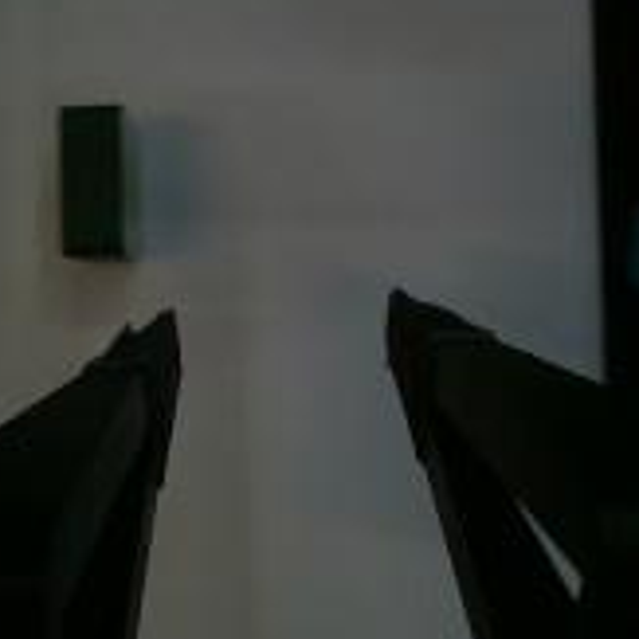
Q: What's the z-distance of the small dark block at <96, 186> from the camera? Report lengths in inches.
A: 7.6 inches
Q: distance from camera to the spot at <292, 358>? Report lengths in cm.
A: 23.9 centimeters
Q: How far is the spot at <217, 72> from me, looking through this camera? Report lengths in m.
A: 0.233 meters
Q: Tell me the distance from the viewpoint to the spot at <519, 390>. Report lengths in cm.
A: 9.9 centimeters
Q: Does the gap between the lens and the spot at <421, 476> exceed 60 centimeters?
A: No
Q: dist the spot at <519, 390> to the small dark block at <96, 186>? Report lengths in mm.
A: 145 millimeters
